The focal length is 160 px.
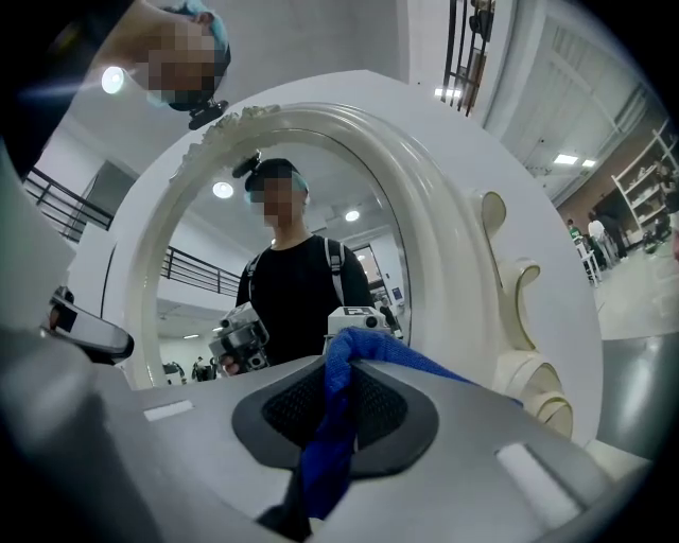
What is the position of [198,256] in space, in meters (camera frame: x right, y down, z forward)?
(-3.835, -0.484, 3.535)

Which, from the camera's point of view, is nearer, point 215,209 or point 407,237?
point 407,237

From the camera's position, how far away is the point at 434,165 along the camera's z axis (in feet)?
0.352

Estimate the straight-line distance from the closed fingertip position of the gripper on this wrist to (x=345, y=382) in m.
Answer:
0.025

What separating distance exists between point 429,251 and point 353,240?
6204 mm

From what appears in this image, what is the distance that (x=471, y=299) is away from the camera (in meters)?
0.081

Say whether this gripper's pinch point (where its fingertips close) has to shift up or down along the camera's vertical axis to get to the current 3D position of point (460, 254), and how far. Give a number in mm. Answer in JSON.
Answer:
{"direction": "up", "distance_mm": 66}

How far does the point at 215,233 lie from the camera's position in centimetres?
414.7

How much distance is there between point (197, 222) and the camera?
354.0 centimetres

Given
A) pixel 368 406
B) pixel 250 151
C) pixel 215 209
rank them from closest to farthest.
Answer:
pixel 368 406 → pixel 250 151 → pixel 215 209

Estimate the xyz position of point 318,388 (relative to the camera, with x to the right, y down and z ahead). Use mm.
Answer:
(-12, 68, 83)

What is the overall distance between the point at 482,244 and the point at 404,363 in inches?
3.62

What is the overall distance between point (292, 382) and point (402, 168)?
17.2 centimetres

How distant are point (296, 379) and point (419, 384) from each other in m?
0.060

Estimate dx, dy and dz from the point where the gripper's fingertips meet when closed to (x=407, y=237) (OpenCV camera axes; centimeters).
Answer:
(6.1, -8.2, 1.3)

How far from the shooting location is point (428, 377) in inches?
2.69

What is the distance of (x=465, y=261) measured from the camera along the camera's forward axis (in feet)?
0.282

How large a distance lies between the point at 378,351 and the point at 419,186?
0.127 meters

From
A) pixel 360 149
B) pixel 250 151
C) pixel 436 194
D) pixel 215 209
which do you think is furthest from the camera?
pixel 215 209

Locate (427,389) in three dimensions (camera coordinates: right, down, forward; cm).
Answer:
(3.8, 5.1, 5.7)

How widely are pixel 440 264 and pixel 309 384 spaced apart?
108mm

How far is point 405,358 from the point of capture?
9.4 cm

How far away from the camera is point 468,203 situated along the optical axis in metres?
0.088

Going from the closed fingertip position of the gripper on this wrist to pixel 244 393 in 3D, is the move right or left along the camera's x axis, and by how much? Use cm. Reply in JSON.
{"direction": "left", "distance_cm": 3.3}

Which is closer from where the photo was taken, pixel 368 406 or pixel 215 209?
pixel 368 406

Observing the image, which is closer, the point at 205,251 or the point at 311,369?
the point at 311,369

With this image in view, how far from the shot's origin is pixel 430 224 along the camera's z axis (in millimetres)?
103
